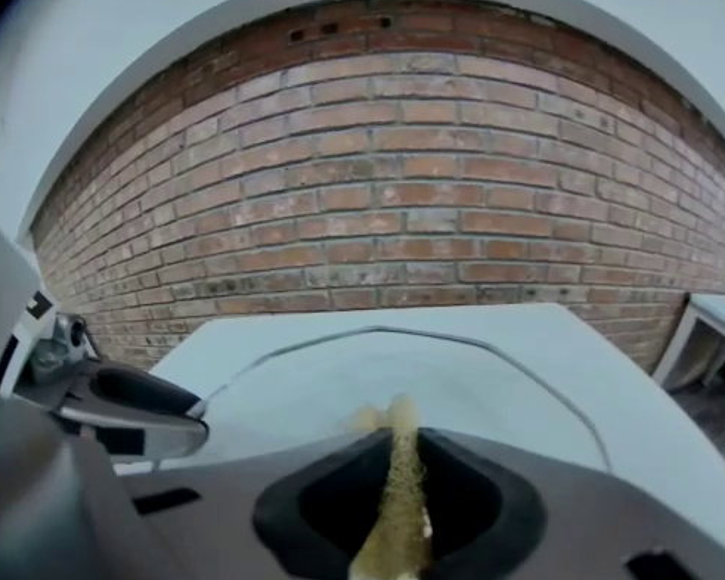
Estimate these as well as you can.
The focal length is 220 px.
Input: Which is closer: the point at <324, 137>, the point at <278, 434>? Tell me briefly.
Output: The point at <278, 434> is closer to the camera.
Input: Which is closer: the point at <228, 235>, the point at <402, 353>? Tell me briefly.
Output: The point at <402, 353> is closer to the camera.
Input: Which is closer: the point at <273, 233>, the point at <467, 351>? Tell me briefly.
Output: The point at <467, 351> is closer to the camera.
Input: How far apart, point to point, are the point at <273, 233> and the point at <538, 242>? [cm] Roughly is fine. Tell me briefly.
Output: It's about 63 centimetres.
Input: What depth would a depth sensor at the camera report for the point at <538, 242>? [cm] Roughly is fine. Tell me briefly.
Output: I'd say 43 centimetres.
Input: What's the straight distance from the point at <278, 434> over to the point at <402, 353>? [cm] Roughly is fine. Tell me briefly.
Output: I get 18 centimetres.
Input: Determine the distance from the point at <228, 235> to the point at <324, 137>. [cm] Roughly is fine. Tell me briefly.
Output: Just about 33 centimetres.
